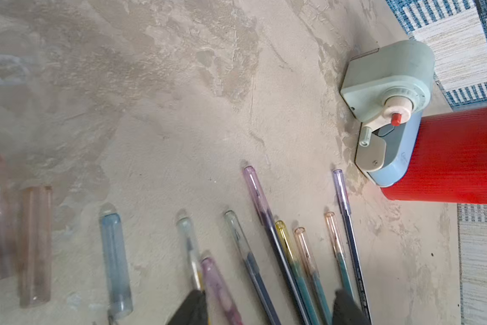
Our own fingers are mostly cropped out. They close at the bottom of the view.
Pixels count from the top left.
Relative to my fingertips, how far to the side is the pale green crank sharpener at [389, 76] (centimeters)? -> Looks like 11.7 cm to the right.
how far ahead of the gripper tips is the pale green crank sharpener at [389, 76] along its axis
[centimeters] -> Around 22.1 cm to go.
